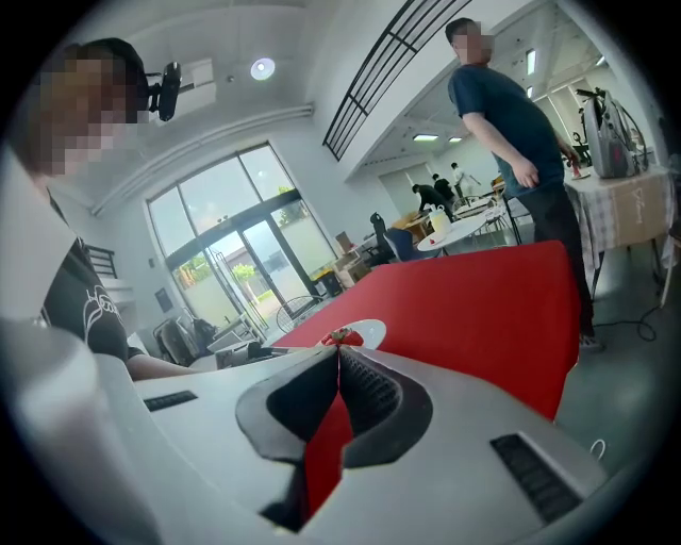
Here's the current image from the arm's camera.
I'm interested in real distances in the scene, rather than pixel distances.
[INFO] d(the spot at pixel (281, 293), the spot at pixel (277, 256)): 0.83 m
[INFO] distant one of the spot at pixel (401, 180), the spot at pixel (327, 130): the spot at pixel (401, 180)
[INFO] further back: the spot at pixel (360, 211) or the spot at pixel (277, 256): the spot at pixel (360, 211)
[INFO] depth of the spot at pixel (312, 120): 3.59 m
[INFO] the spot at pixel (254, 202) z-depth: 3.29 m
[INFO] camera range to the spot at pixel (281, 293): 3.42 m
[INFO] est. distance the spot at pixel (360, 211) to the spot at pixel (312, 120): 3.08 m
